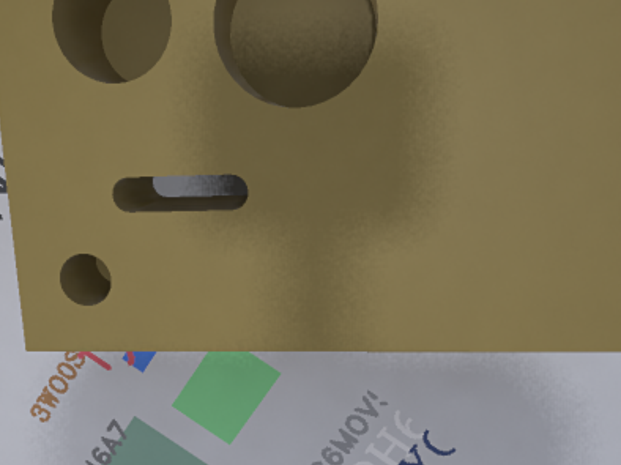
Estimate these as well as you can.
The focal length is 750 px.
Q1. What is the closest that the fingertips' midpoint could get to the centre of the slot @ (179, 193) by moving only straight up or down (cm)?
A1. 6.8 cm

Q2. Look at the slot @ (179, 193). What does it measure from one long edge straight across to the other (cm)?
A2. 1.1 cm

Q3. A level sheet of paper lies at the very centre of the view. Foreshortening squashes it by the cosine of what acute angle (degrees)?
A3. 9 degrees

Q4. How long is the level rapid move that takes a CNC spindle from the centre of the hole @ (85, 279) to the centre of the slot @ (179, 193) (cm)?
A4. 4.4 cm

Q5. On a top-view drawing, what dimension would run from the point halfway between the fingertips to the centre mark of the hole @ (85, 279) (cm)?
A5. 8.2 cm

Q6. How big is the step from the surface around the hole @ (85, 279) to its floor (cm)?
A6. 3.5 cm

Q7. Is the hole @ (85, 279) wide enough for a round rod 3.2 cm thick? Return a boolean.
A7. false

